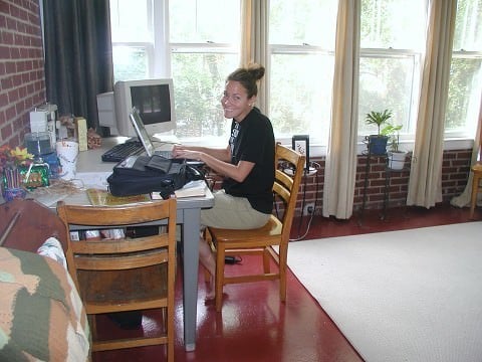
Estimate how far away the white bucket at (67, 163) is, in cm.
196.9
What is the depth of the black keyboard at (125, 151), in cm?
234.6
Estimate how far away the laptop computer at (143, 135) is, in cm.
221.1
